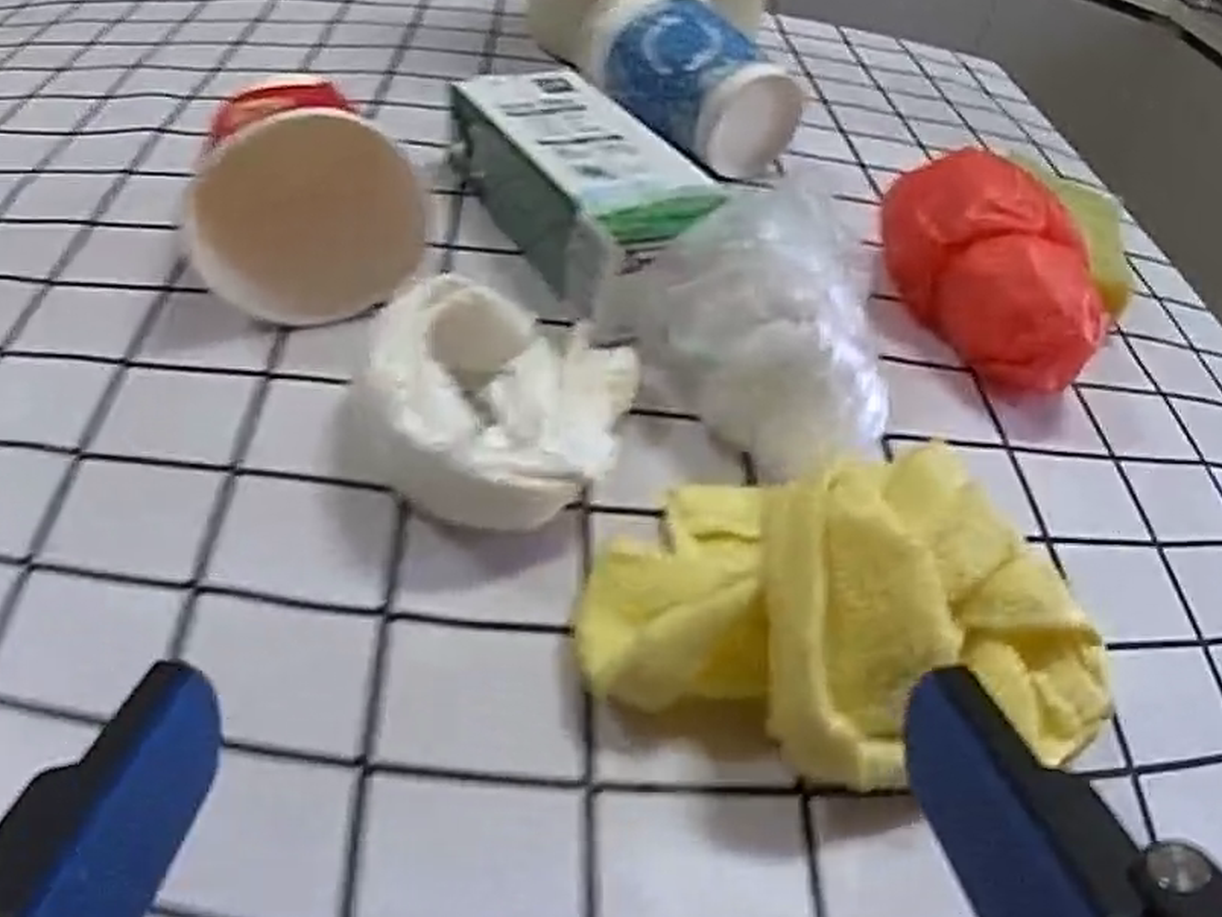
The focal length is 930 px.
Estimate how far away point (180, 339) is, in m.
0.267
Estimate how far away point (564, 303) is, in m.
0.299
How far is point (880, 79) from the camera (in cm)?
51.2
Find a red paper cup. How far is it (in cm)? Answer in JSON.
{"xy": [304, 201], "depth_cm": 25.9}
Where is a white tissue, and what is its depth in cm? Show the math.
Location: (430, 379)
Edge pixels: (365, 362), (610, 465)
Apparent size = sqrt((610 - 365)**2 + (465 - 362)**2) = 266 px
Physical size ~ 6.3 cm
Depth = focal length * physical size / apparent size = 930 * 6.3 / 266 = 22.0 cm
